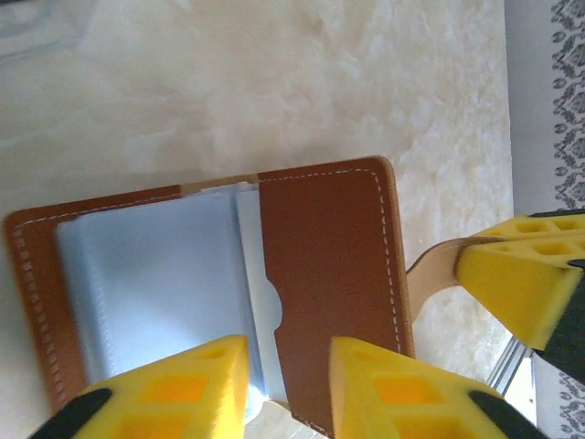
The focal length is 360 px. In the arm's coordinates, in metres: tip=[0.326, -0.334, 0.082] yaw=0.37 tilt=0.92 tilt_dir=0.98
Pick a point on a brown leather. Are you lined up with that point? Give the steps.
Brown leather: pixel (335, 272)
Where the gripper would land if lowered vertically: (172, 315)
Error right in the picture ~ 0.027 m
Error up in the picture ~ 0.018 m
Picture right, in the arm's axes = (cos(yaw), sin(yaw)) = (cos(0.37), sin(0.37)) = (0.932, 0.362)
Picture up, in the arm's axes = (-sin(yaw), cos(yaw)) = (-0.362, 0.932)
Move = error right * picture right + error up * picture up = 0.027 * (0.932, 0.362) + 0.018 * (-0.362, 0.932) = (0.019, 0.027) m
Target = tip + move = (0.326, -0.334) + (0.019, 0.027) = (0.345, -0.307) m
Length of the move = sqrt(0.019**2 + 0.027**2) = 0.033 m
Lined up (within 0.02 m)? 0.033 >= 0.02, so no
